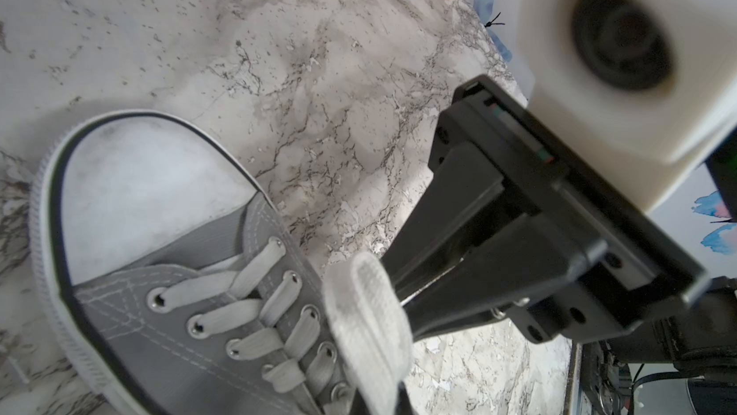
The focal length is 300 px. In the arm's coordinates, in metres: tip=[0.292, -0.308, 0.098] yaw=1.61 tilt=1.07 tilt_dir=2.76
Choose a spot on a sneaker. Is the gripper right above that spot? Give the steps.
Sneaker: at (177, 278)
Spot straight below the gripper: (283, 390)
Error right in the picture ~ -0.060 m
Error up in the picture ~ 0.035 m
Picture right, in the arm's axes = (cos(yaw), sin(yaw)) = (cos(1.61), sin(1.61)) = (-0.039, 0.999)
Picture up, in the arm's axes = (-sin(yaw), cos(yaw)) = (-0.999, -0.039)
Move = error right * picture right + error up * picture up = -0.060 * (-0.039, 0.999) + 0.035 * (-0.999, -0.039) = (-0.033, -0.061) m
New position = tip + move = (0.292, -0.308) + (-0.033, -0.061) = (0.259, -0.369) m
Distance to move = sqrt((-0.033)**2 + (-0.061)**2) = 0.069 m
Lined up (within 0.02 m)? 0.069 >= 0.02, so no
